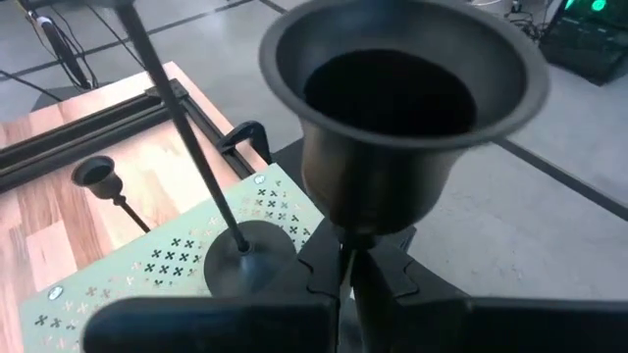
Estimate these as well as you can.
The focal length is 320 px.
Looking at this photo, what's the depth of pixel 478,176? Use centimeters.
I'd say 135.2 cm.
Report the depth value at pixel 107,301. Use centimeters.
The camera is 21.5 cm from pixel 107,301.
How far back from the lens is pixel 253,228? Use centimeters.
I'd say 23.2 cm.
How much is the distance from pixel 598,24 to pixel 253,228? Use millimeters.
Just about 2349 mm.
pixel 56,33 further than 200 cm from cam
no
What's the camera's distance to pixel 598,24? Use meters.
1.730 m from the camera.
